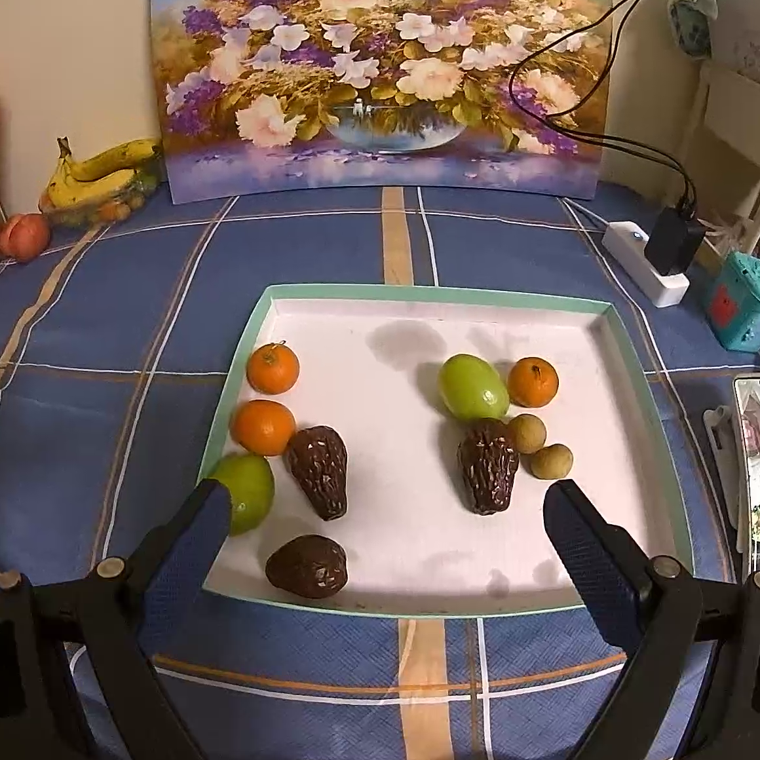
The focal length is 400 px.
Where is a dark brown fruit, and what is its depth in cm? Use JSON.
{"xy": [489, 466], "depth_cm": 21.6}
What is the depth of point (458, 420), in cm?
26.5
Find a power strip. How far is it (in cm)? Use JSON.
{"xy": [646, 266], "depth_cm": 34.9}
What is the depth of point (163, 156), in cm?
46.1
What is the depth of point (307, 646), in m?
0.18
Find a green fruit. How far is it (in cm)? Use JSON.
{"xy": [249, 492], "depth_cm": 20.2}
